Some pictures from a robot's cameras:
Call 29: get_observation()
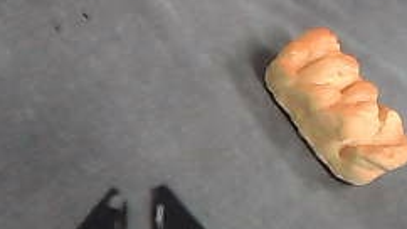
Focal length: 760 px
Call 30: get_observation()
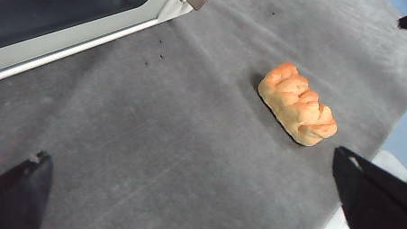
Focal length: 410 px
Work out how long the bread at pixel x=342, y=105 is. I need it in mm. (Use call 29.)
103

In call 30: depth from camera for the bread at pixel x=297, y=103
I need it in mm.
484

